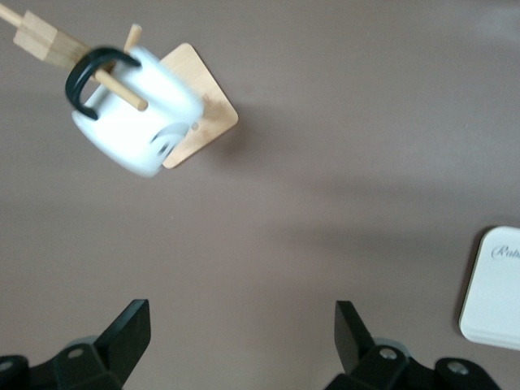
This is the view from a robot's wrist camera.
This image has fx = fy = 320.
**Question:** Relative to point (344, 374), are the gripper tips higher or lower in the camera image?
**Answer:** Higher.

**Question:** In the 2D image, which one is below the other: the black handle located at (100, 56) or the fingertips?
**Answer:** The fingertips.

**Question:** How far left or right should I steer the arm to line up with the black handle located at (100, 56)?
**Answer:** 12.0 cm to the left.

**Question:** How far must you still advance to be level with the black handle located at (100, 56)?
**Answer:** 10.1 cm forward.

